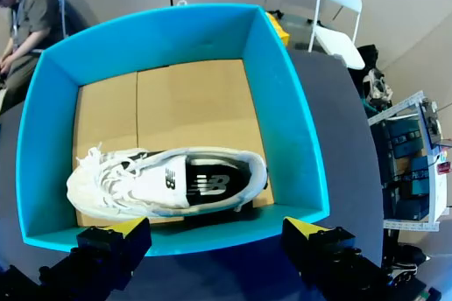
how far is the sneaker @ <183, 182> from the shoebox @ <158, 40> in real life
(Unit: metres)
That's roughly 0.235 m.
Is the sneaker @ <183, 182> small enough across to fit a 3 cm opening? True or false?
false
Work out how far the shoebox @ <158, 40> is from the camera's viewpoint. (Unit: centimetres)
Close to 25.1 cm.
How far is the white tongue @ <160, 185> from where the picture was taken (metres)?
That's 0.181 m.
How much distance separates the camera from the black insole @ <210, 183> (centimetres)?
Approximately 24.4 cm.
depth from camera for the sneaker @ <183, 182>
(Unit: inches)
6.9 in or so.
